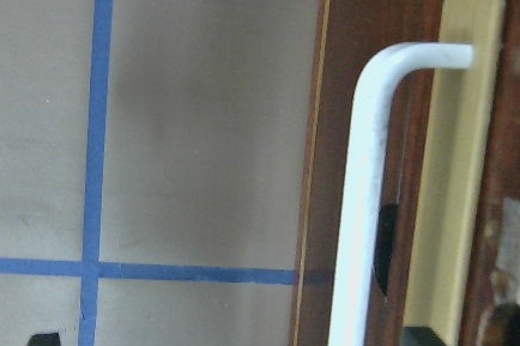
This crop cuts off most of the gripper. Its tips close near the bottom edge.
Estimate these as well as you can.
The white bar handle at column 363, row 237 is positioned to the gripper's right.
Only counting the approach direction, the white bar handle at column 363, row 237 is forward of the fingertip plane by 2.4 centimetres.
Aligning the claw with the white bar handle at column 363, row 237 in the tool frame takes 4.6 centimetres to the right and 2.4 centimetres up.
